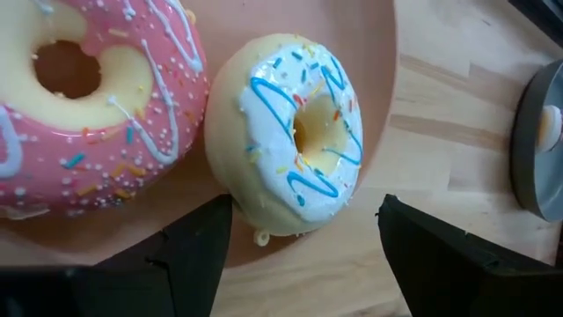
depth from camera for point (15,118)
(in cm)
6

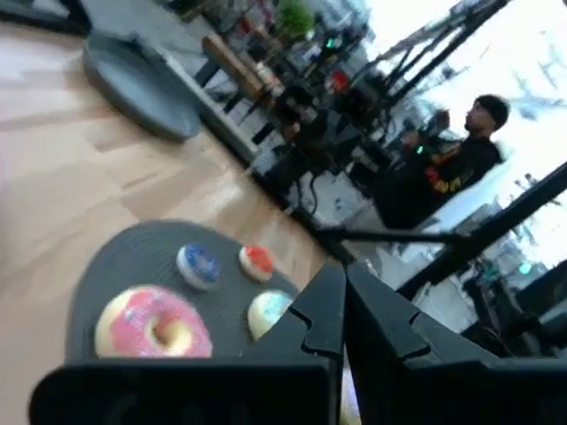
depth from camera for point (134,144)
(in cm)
49

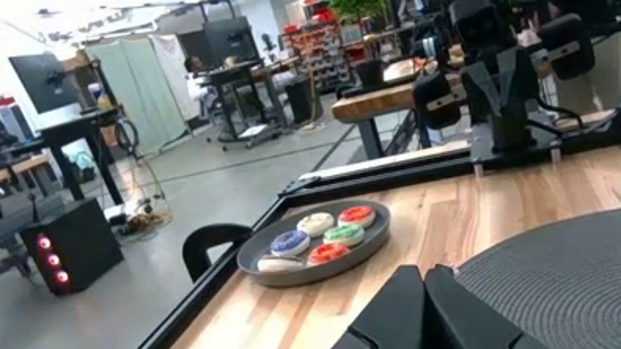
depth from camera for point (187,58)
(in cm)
520

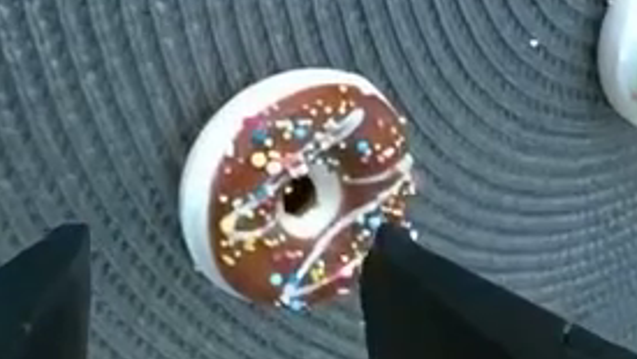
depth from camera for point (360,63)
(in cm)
17

